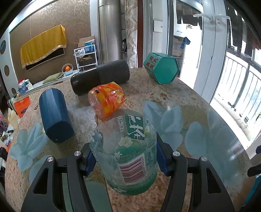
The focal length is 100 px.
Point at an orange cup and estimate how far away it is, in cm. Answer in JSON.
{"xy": [106, 100], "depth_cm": 17.8}
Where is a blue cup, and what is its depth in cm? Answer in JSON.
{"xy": [55, 115], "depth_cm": 14.4}
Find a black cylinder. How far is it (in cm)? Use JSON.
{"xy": [100, 78], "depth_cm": 26.9}
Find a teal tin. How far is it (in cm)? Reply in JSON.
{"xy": [161, 67], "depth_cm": 29.5}
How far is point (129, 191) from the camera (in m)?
0.069
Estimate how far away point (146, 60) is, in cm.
34.1
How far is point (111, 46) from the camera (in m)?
1.276
